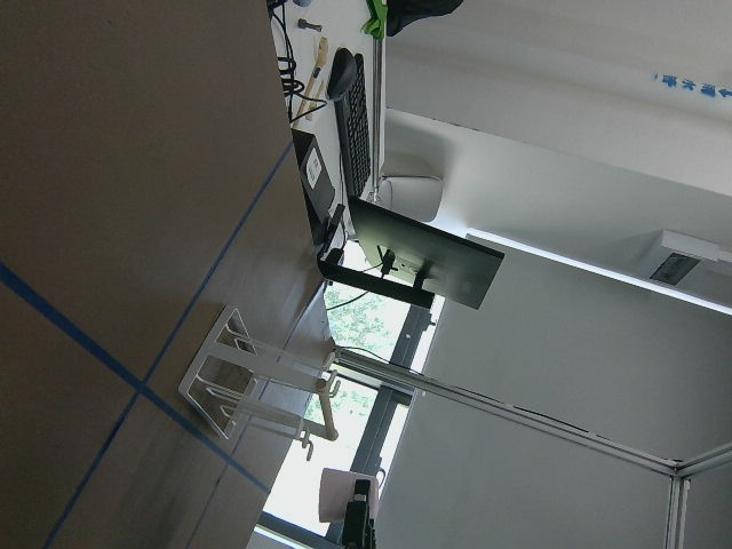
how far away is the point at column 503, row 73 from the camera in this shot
~2.39 meters

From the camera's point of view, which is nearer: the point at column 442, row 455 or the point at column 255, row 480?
the point at column 255, row 480

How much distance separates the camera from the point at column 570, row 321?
~2.65 meters

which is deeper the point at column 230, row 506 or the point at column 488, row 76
the point at column 488, row 76

